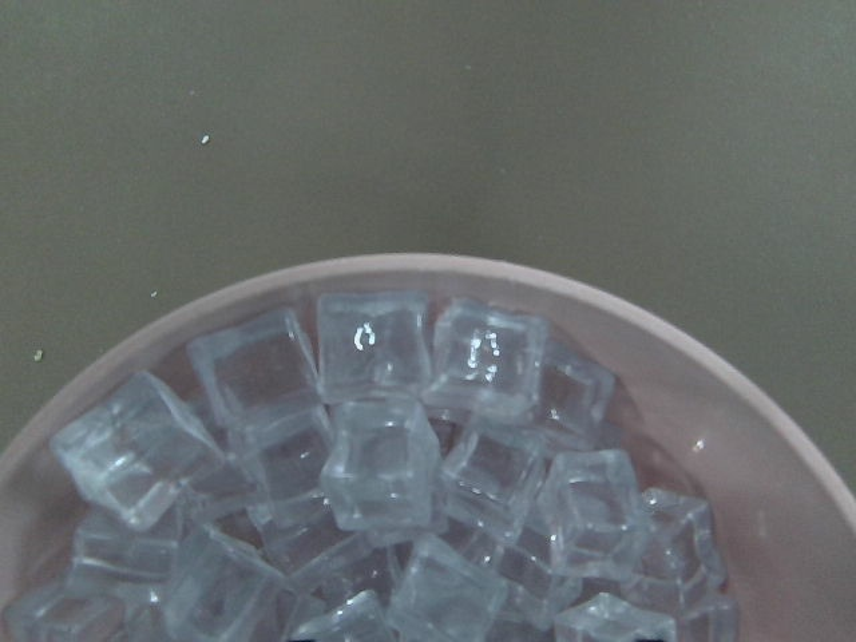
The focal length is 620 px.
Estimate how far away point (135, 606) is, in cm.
14.8
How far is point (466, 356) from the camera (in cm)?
14.1
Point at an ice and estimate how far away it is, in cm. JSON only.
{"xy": [387, 454], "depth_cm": 14.1}
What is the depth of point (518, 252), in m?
0.226
